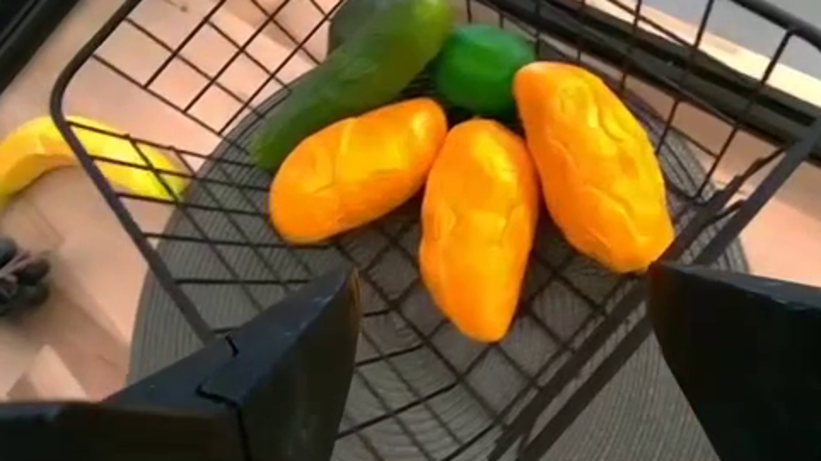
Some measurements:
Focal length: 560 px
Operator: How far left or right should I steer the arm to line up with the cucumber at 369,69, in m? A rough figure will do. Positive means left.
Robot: 0.06
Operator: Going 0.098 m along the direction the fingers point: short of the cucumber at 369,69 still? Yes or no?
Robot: Yes.
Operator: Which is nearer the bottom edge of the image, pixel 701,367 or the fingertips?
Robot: Pixel 701,367.
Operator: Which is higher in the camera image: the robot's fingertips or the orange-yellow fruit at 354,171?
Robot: The orange-yellow fruit at 354,171.
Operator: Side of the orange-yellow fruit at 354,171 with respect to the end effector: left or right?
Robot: left
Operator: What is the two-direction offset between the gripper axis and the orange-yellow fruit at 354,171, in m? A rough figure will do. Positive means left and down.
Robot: [0.07, 0.04]
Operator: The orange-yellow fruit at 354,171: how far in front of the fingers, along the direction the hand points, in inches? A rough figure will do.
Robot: 7
